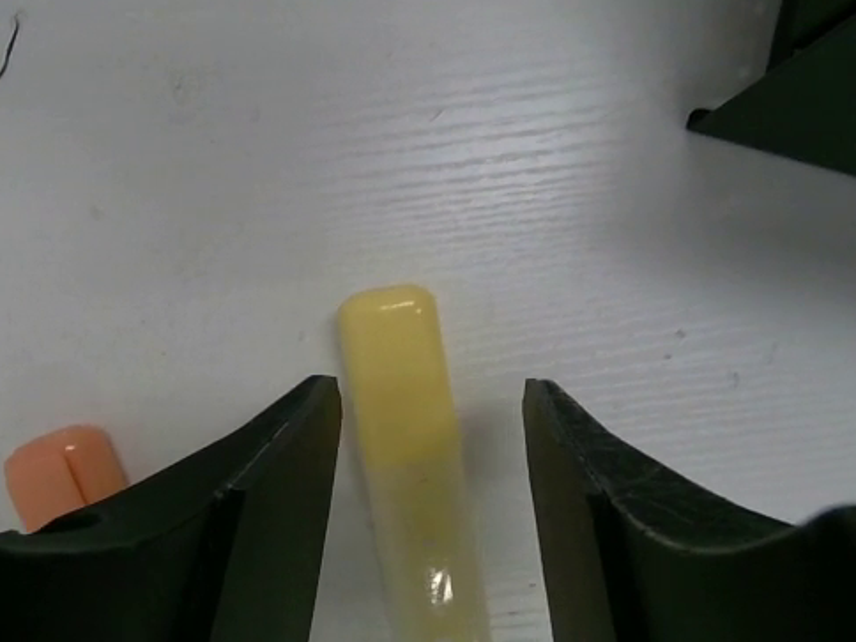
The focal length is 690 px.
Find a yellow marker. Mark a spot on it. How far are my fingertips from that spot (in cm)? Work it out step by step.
Where the fingertips would meet: pixel (428, 391), depth ≈ 14.9 cm
Yellow marker: pixel (409, 483), depth ≈ 17.3 cm
Forward = object depth - fingertip depth = 17.3 - 14.9 = 2.4 cm
Right of the fingertips ≈ -0.6 cm
Down from the fingertips ≈ 2.6 cm
Straight-line distance = √(forward² + right² + down²) = √(2.4² + (-0.6)² + 2.6²) = 3.6 cm
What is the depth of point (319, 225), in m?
0.18
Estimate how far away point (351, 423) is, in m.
0.18
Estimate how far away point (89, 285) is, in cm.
17.7
